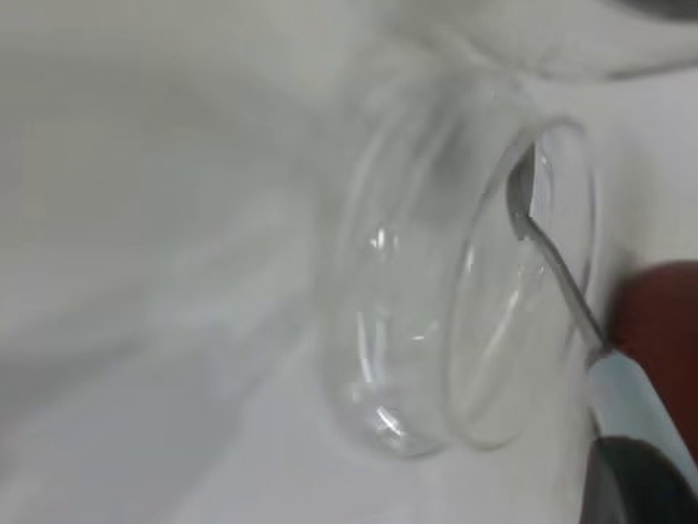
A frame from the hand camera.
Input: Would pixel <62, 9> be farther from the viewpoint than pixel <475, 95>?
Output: no
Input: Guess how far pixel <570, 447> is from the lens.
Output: 13.9 inches
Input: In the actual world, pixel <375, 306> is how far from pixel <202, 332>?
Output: 2.4 inches
